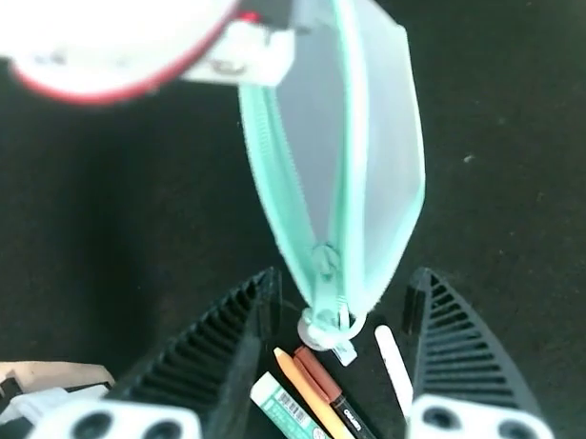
Is the pen located at (326, 385) more than 500 mm from where the picture was taken?
1. Yes
2. No
2
need distance the pencil located at (299, 379) to the pen located at (326, 385)
1. 74 mm
2. 29 mm
3. 18 mm
4. 46 mm
3
Which one's further back, the point at (75, 259) or the point at (467, 39)?
1. the point at (467, 39)
2. the point at (75, 259)
1
